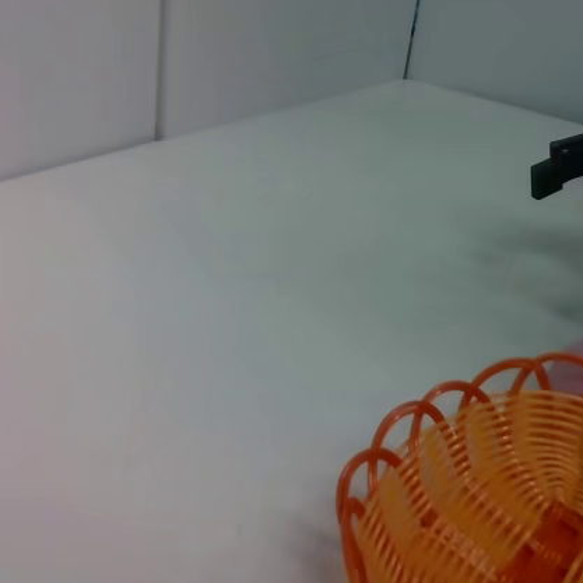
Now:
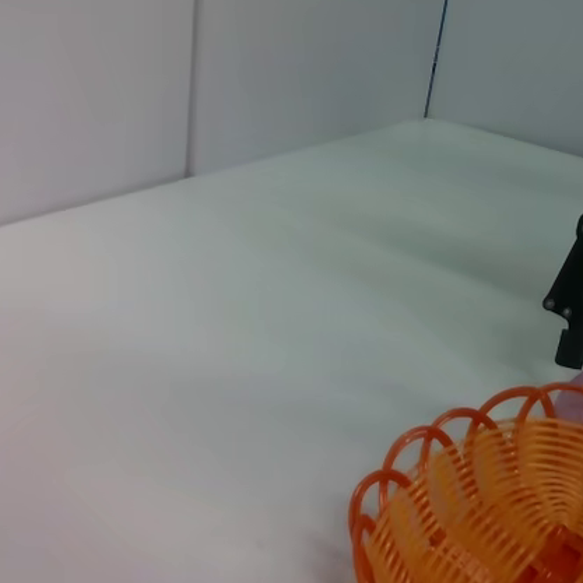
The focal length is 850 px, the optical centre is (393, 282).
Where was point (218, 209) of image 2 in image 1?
[192, 175]
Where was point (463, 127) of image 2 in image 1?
[445, 91]
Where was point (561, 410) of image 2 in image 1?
[556, 381]
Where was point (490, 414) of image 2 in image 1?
[482, 387]
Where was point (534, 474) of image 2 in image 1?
[529, 449]
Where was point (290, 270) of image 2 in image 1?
[268, 239]
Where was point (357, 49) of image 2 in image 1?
[334, 8]
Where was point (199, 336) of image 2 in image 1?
[173, 308]
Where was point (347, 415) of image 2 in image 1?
[331, 390]
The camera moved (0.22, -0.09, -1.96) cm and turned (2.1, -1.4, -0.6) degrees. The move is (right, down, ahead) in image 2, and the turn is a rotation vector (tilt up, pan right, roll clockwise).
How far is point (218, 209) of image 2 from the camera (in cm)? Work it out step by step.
In image 1: (192, 175)
Lens distortion: small
With the camera's turn undone = (192, 175) rotated by (-2.1, 1.4, 0.6) degrees = (216, 205)
Shift in y = 205 − 209 = -4 px, too small to triangulate
Depth by eye ≈ 60.5 cm
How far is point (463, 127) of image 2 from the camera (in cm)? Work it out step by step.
In image 1: (445, 91)
Lens distortion: small
With the camera's turn undone = (445, 91) rotated by (-2.1, 1.4, 0.6) degrees = (467, 124)
Shift in x = 467 − 463 = 4 px, too small to triangulate
Depth by eye ≈ 93.9 cm
